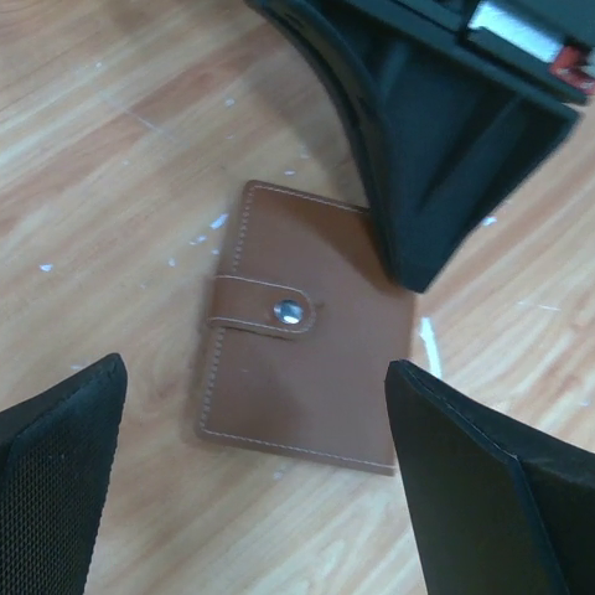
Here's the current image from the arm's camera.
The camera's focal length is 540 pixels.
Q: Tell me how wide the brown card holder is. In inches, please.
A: 3.2
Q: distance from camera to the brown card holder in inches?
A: 8.2
